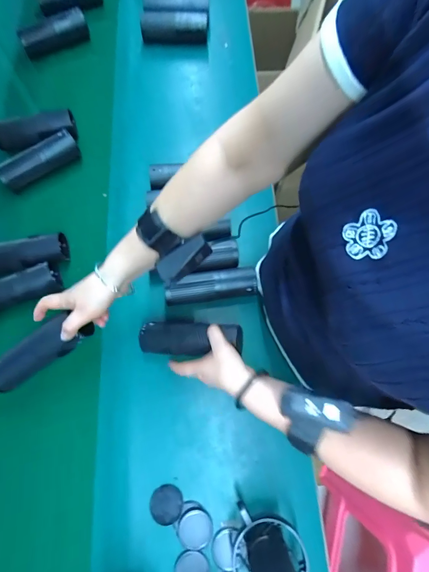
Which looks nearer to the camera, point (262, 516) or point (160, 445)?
point (262, 516)

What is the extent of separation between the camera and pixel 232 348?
0.418 meters

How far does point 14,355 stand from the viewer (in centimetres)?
43.3

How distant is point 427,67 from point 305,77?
5.03 inches

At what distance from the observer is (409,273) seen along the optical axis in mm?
193

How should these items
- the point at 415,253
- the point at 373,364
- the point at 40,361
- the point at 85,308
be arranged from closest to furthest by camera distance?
the point at 415,253 < the point at 373,364 < the point at 85,308 < the point at 40,361

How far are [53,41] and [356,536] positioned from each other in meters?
1.869

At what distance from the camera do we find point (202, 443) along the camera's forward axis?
49.0cm

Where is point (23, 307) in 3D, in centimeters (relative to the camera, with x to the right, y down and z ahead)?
(-35.0, 4.0, 55.7)

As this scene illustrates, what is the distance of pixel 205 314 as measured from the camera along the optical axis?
1.845 feet

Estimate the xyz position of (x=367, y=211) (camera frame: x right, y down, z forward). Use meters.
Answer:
(0.110, -0.053, 0.217)

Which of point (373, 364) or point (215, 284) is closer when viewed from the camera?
point (373, 364)

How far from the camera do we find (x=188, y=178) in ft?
1.144

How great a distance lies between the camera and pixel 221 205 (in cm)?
36.5

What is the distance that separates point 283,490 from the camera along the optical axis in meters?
0.503

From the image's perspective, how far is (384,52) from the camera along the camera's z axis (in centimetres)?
20.1

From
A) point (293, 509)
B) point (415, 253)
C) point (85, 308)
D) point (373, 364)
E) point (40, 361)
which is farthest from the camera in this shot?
point (293, 509)

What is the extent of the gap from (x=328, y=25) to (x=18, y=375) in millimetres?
541

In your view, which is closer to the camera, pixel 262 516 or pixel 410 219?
pixel 410 219

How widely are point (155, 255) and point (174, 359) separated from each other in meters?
0.183

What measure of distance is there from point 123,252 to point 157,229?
57 millimetres

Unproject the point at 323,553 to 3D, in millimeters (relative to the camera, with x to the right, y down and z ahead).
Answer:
(173, 423, 480)

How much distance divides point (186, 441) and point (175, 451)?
2.2 centimetres
